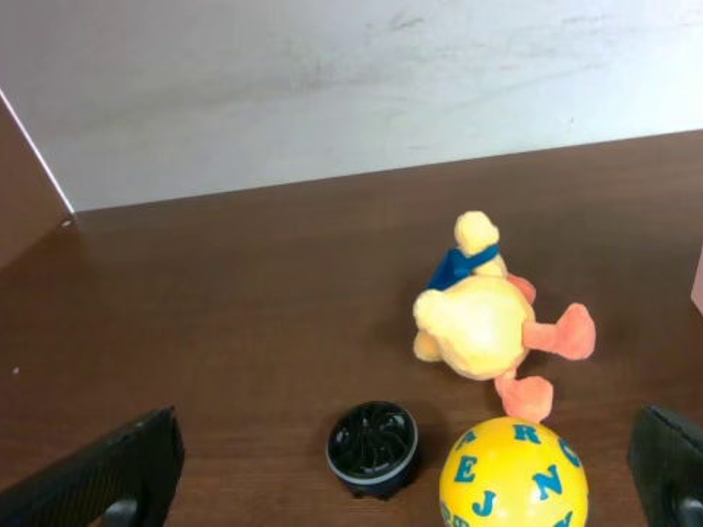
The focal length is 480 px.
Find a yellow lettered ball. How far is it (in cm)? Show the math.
Pixel: (513, 477)
Edge pixels: (443, 472), (583, 472)
Size in pixels = 583 - 443 = 140 px
Physical size ≈ 6.4 cm
Distance = focal length · physical size / size in pixels = 480 · 6.4 / 140 = 21.9 cm
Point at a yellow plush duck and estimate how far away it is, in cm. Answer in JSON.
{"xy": [481, 331], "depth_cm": 28.5}
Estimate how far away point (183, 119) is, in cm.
60.4
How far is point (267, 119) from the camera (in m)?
0.598
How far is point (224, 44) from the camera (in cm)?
55.2
